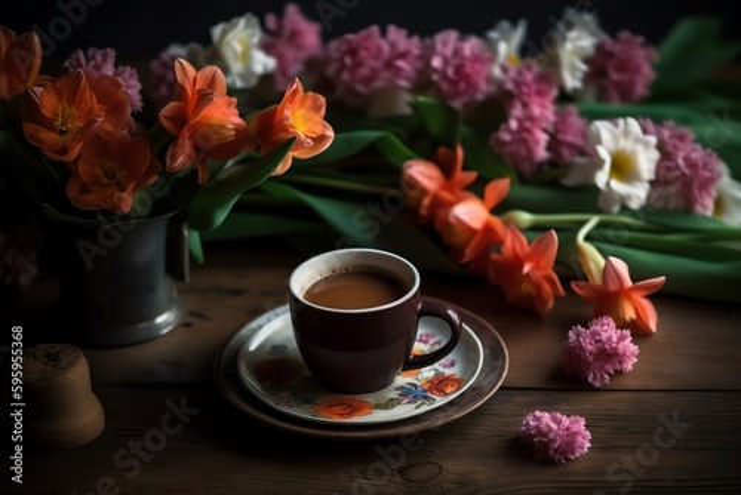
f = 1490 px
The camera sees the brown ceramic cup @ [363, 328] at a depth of 893 mm.
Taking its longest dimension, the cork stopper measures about 63 mm.
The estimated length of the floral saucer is 149 mm.
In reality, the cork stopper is 41 mm wide.
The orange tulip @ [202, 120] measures 68 mm across.
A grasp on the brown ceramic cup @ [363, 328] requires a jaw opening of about 88 mm.
